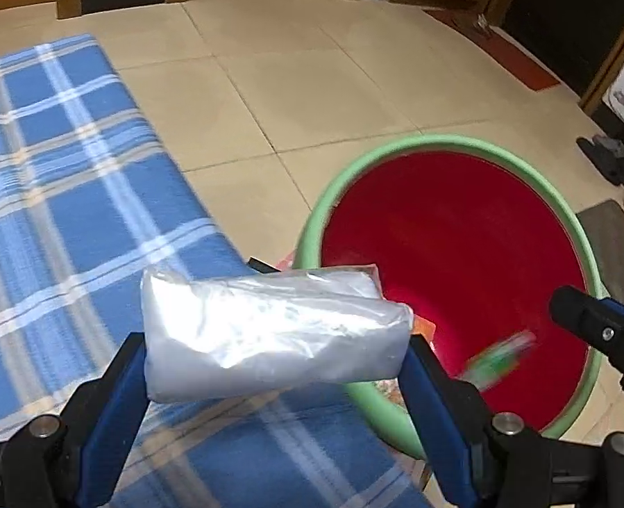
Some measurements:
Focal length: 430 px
the plastic bag near x=273, y=333 or the spot at pixel x=14, y=303 farther away: spot at pixel x=14, y=303
lens-to-spot at pixel x=318, y=120 distance (mm): 1206
further back: the spot at pixel x=114, y=176 or the spot at pixel x=250, y=334: spot at pixel x=114, y=176
spatial distance the plastic bag near x=273, y=333 to the spot at pixel x=114, y=176 (mm): 166
viewer distance to the spot at pixel x=22, y=32 (mm): 1175
the spot at pixel x=478, y=475 distance from viewpoint (mm): 69
distance from camera to the spot at pixel x=206, y=37 (mm): 1351
